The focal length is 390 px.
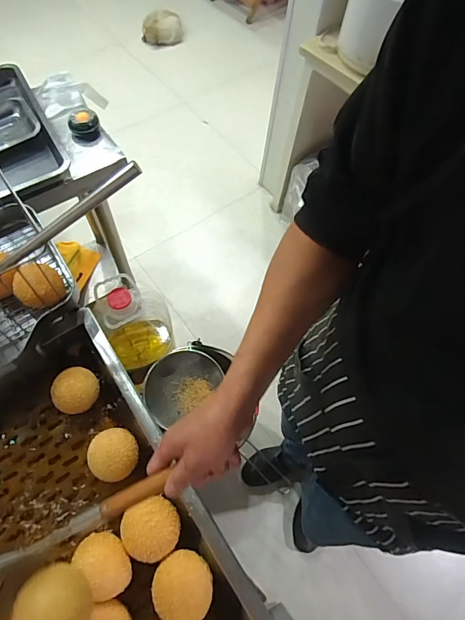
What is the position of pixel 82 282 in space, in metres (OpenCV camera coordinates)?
(-0.560, -0.107, 1.367)

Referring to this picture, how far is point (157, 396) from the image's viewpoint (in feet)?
3.847

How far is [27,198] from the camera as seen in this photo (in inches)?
30.99

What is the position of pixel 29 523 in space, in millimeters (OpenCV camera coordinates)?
(-332, 339, 619)

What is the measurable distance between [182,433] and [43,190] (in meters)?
0.657

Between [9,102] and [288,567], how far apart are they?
4.866 feet

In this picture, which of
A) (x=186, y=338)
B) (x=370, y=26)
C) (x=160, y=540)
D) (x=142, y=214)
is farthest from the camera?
(x=142, y=214)

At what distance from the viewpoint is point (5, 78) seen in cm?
93.0

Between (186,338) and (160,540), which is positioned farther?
(186,338)

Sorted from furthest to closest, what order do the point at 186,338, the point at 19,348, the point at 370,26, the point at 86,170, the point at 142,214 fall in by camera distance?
1. the point at 142,214
2. the point at 186,338
3. the point at 370,26
4. the point at 86,170
5. the point at 19,348

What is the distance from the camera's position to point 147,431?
649 mm

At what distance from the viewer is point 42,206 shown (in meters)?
0.826

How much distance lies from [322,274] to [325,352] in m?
0.131

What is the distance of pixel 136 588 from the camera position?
2.008ft

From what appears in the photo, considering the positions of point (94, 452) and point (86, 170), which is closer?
point (94, 452)

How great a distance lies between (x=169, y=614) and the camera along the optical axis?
545 millimetres

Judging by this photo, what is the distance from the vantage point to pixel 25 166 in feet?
2.719

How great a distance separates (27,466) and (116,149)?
2.301 ft

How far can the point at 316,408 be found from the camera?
521mm

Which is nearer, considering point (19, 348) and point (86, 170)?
point (19, 348)

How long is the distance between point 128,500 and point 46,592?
15.0 centimetres

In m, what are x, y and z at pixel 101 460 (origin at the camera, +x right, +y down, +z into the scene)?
(-0.216, 0.238, 0.621)

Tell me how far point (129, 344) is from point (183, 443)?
108.4cm
